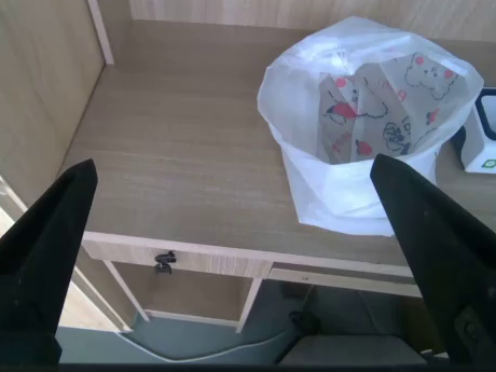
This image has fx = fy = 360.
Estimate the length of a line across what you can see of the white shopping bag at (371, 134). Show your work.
Real size: about 27.4 cm
Opposite edges: (266, 68), (433, 173)
Size in the image = sqrt((433 - 266)^2 + (173 - 68)^2) = 197 px
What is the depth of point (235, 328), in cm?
106.1
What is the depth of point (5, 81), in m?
0.377
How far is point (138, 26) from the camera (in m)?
0.706
